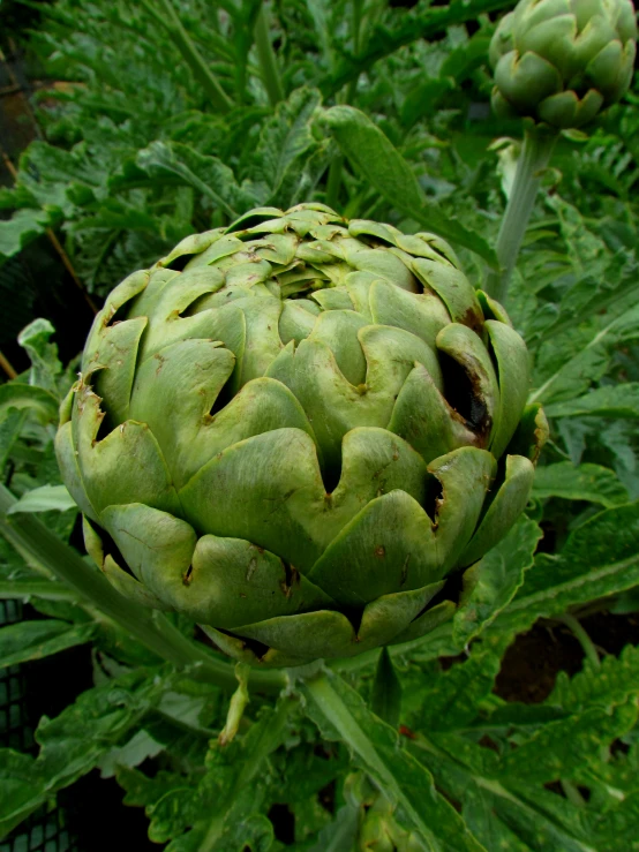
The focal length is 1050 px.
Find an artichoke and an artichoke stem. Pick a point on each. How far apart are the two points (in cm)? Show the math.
Artichoke: at (299, 432), depth ≈ 25.2 cm
Artichoke stem: at (520, 205), depth ≈ 39.4 cm
Offset in the image plane ≈ 11.7 cm
Depth offset = 39.4 - 25.2 = 14.2 cm
Distance = √(offset in the image plane² + depth offset²) = √(11.7² + 14.2²) = 18.4 cm
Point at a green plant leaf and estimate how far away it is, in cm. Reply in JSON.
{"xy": [395, 175], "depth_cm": 36.5}
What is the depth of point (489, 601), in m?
0.308
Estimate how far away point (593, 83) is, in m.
0.359
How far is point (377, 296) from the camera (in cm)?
28.1
